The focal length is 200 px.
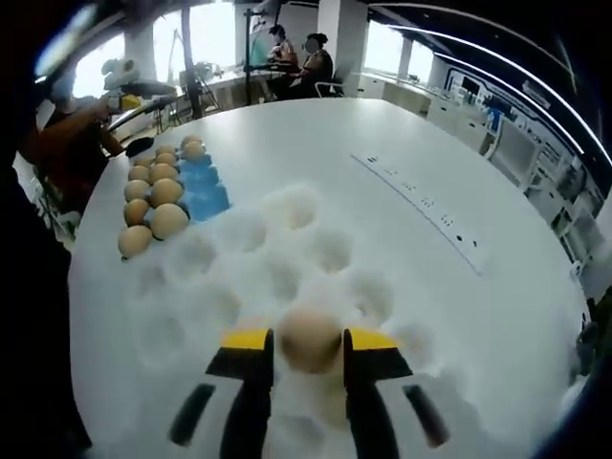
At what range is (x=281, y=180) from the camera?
0.278 m

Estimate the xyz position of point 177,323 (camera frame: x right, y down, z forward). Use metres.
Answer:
(-0.098, 0.066, 0.116)

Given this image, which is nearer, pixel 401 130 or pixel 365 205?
pixel 365 205

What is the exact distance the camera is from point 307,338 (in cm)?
9.6

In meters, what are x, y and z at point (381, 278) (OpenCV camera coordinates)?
(0.057, 0.034, 0.151)

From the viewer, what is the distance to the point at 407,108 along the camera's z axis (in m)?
2.538

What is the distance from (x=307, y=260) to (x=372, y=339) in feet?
0.281

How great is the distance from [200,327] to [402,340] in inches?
5.74

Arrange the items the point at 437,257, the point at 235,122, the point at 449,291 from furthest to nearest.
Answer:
the point at 235,122, the point at 437,257, the point at 449,291

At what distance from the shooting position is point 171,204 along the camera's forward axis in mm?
172

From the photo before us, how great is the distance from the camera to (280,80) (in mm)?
1665

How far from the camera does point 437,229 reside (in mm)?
235

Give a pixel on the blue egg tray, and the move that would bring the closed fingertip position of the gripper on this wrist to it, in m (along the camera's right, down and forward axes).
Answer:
(202, 189), offset (-0.145, -0.113, 0.095)

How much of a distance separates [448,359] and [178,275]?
0.793 feet

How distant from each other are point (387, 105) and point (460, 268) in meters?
0.812

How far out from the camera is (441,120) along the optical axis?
1737 mm

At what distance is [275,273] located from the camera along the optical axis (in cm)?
15.0

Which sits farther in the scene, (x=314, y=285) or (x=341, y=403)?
(x=314, y=285)

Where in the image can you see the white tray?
[288, 258]
